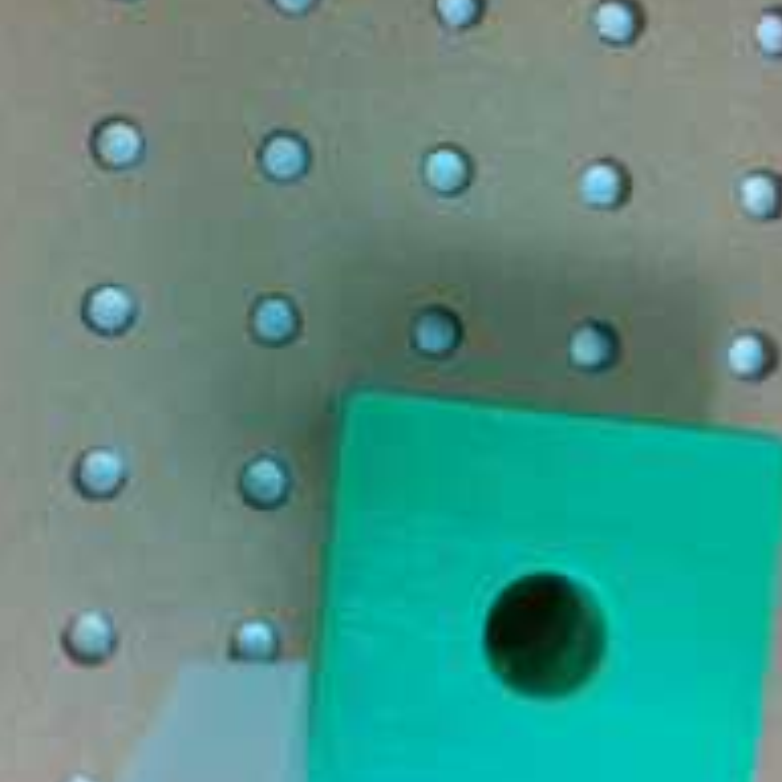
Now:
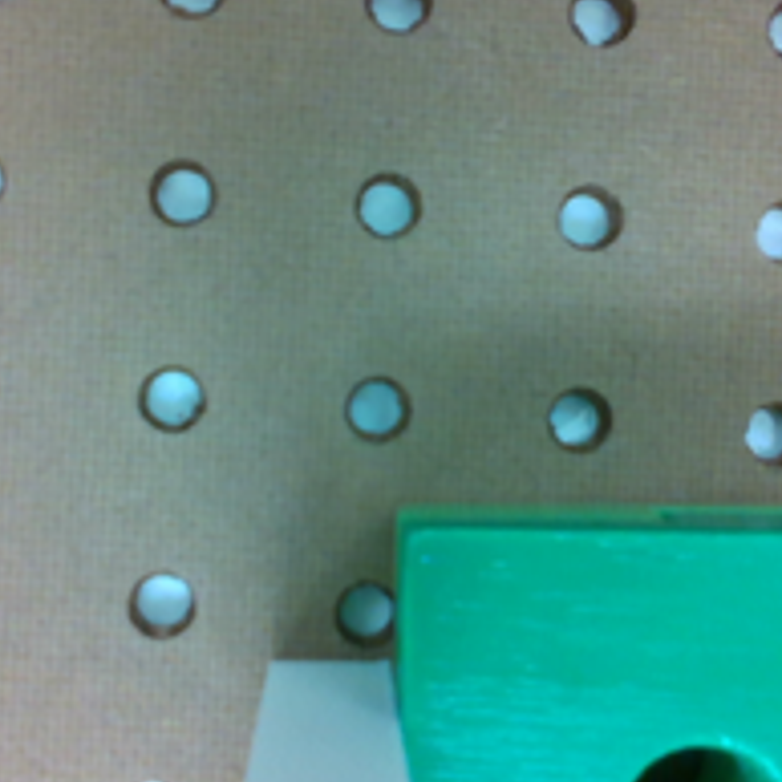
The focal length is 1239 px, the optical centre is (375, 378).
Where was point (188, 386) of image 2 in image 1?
[121, 299]
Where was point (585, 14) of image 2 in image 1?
[446, 2]
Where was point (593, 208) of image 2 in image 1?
[452, 161]
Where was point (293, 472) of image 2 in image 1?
[206, 369]
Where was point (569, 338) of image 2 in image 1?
[429, 266]
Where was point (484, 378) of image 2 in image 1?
[360, 297]
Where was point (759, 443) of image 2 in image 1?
[580, 353]
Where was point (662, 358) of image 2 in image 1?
[504, 283]
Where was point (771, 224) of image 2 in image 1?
[594, 177]
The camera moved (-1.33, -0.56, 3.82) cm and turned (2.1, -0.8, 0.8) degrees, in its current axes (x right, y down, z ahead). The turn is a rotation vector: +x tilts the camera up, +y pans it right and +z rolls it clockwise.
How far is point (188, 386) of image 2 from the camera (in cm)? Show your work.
In image 1: (121, 299)
Lens distortion: small
With the camera's turn undone = (121, 299) rotated by (-2.1, 0.8, -0.8) degrees = (139, 348)
Disparity in x = 139 - 188 = -49 px
Pixels from centre = 139 - 375 = -236 px
Depth = (focal length * move right - pixels from centre * move ahead) / disparity = (1239 * (-1.33) - (-236) * 3.82) / (-49) = (-1647.87 - (-901.52)) / (-49) = -746.35 / (-49) = 15.2 cm
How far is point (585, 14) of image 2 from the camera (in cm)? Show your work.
In image 1: (446, 2)
Lens distortion: small
With the camera's turn undone = (446, 2) rotated by (-2.1, 0.8, -0.8) degrees = (458, 50)
Disparity in x = 458 - 585 = -127 px
Pixels from centre = 458 - 375 = 83 px
Depth = (focal length * move right - pixels from centre * move ahead) / disparity = (1239 * (-1.33) - 83 * 3.82) / (-127) = (-1647.87 - 317.06) / (-127) = -1964.93 / (-127) = 15.5 cm
